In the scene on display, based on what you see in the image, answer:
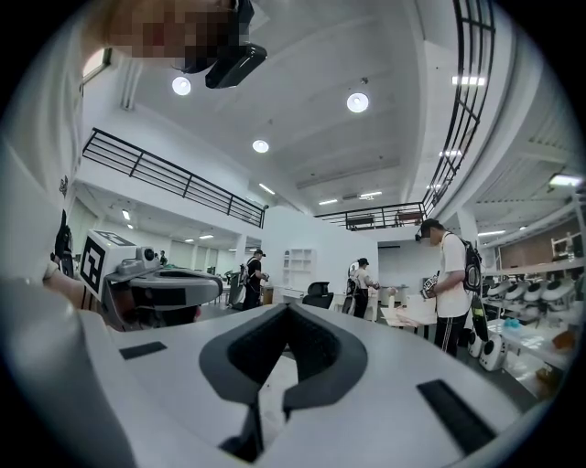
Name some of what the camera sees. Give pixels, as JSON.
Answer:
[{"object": "hall", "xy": [453, 282]}]

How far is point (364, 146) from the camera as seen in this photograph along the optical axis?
4503 millimetres

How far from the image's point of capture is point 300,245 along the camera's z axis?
4251 mm

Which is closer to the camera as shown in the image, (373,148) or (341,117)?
(341,117)

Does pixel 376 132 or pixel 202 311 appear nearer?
pixel 202 311

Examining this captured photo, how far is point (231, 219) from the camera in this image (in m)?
4.41

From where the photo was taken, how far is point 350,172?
19.757ft

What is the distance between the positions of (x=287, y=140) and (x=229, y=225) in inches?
151.16

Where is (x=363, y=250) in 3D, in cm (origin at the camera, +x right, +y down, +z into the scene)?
(192.3, 38.4, 329.2)

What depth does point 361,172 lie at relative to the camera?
580.0 cm

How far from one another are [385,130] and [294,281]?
6082 mm

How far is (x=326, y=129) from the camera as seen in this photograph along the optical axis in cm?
407.7

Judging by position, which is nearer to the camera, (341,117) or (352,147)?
(341,117)

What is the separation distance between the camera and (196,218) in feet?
11.34

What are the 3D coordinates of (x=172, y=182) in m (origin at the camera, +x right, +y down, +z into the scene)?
(-3.161, -1.462, 2.955)

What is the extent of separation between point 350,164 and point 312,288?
19.913 feet

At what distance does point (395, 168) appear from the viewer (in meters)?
5.11

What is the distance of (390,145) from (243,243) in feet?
22.38
